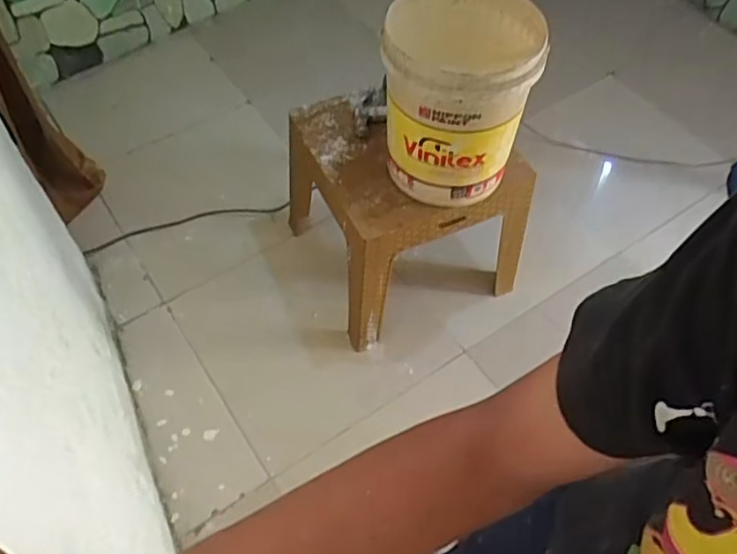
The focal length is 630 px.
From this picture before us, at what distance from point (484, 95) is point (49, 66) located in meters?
1.607

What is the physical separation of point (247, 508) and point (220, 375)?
1.120 feet

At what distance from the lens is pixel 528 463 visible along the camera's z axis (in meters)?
0.356

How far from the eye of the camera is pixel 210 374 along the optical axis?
64.72 inches

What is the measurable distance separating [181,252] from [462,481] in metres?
1.627

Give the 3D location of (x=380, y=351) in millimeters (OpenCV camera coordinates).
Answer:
(32, 199, 1693)

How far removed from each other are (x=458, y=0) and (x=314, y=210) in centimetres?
80.6

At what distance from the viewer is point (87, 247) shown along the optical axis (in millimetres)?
1904

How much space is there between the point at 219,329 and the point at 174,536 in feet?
1.693

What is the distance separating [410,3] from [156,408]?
3.717ft

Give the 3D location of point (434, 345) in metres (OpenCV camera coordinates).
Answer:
(0.177, 0.184, 1.704)

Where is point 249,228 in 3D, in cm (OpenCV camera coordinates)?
(-34.2, -13.8, 182.2)

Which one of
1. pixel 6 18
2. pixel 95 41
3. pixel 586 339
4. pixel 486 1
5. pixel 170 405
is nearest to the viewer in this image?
pixel 586 339

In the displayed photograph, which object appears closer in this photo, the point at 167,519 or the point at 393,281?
the point at 167,519

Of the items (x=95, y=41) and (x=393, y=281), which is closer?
(x=393, y=281)

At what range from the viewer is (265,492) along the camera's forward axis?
4.896ft

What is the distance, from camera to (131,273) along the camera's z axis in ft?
5.961

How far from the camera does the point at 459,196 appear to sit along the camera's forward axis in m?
1.375

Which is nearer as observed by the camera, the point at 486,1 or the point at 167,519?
the point at 486,1

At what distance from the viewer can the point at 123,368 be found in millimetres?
1670

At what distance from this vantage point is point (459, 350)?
5.508 ft

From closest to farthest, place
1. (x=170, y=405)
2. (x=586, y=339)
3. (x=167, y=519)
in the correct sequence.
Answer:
(x=586, y=339) < (x=167, y=519) < (x=170, y=405)

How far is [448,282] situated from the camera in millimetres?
1821
